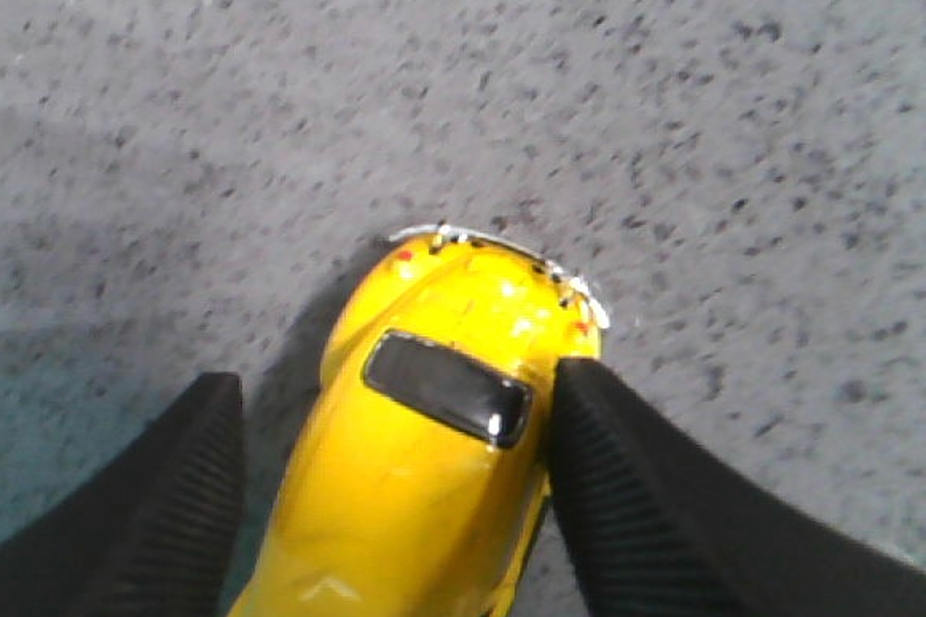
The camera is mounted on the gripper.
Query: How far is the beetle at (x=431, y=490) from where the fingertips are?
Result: 0.4 inches.
